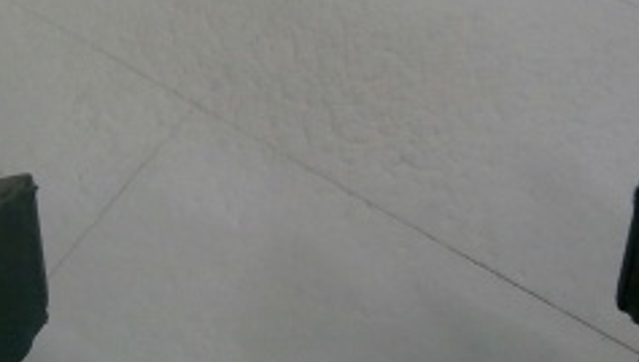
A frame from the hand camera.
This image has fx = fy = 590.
### What's the distance to the spot at <190, 25> from the camera position?
about 17.9 cm

### What's the distance to the spot at <222, 225> from the camera position?
about 15.0 cm

### What's the distance to the spot at <71, 222> from the camera position?
about 15.0 cm

### What's the distance to the spot at <222, 257> from the camera position?
about 14.6 cm

### What's the distance to the spot at <392, 233> from the camera position?
about 15.0 cm

### What's the distance to the spot at <265, 31> from the camera position?
about 17.8 cm

